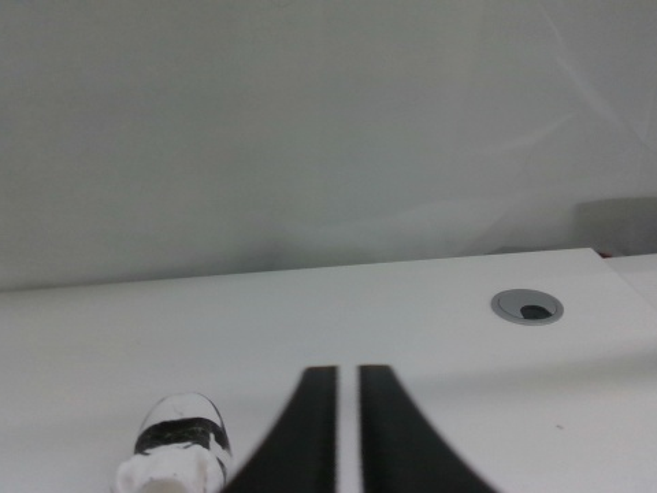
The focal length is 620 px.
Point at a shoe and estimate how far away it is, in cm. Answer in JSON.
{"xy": [181, 449], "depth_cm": 27.7}
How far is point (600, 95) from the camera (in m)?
0.60
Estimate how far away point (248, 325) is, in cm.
50.6
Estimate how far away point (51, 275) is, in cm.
59.2
